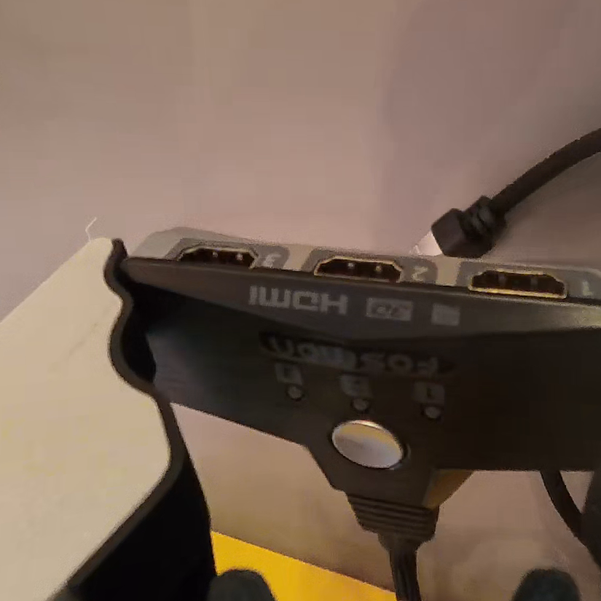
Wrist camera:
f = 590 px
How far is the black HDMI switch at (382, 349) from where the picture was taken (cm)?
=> Approx. 9.5 centimetres
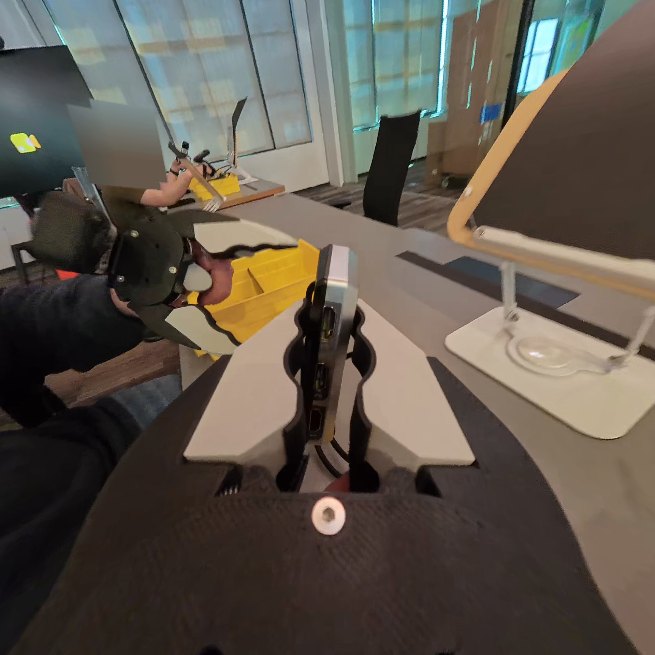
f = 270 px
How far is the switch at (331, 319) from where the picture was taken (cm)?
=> Approx. 10.7 centimetres
